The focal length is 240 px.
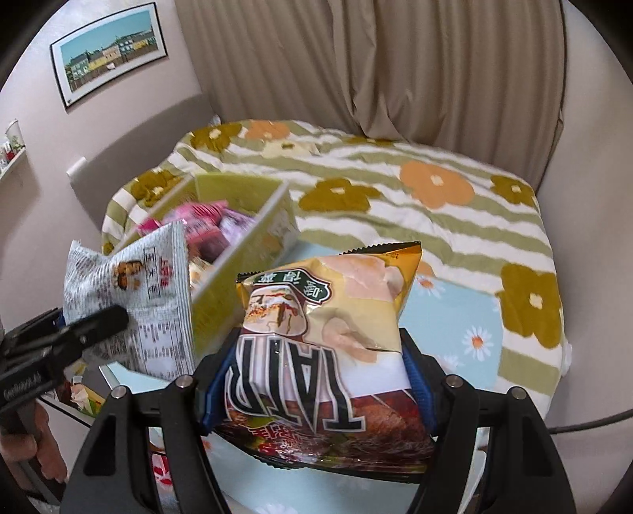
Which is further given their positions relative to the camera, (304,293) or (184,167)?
(184,167)

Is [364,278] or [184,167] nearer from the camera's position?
[364,278]

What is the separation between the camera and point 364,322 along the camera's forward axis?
0.296ft

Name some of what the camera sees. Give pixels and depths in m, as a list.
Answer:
- green striped flower blanket (415,190): 0.783 m
- yellow chip bag (328,336): 0.086 m

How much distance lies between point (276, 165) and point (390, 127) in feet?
1.919

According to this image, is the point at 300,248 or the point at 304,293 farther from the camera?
the point at 300,248

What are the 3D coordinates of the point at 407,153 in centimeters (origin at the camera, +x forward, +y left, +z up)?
(90.8, -38.8, 49.8)

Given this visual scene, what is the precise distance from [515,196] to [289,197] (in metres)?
0.925

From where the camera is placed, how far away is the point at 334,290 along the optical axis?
99mm

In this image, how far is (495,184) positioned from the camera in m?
0.773

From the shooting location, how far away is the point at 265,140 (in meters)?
1.122

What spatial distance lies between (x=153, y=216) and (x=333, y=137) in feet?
3.354

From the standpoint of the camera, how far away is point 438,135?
1.013 metres

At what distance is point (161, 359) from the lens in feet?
0.500

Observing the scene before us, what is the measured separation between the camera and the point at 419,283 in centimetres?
37.0

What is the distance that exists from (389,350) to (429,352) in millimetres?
260

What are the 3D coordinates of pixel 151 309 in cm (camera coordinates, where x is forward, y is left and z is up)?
(15.0, 12.3, -3.0)

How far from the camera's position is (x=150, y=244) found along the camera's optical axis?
0.153m
